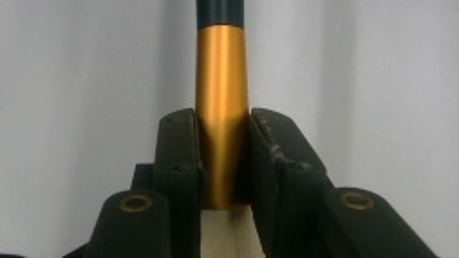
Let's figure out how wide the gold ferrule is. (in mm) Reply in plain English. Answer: About 11 mm across.
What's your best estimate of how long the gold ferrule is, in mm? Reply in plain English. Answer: My estimate is 41 mm.
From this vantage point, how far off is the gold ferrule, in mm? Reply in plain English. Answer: The depth is 88 mm.
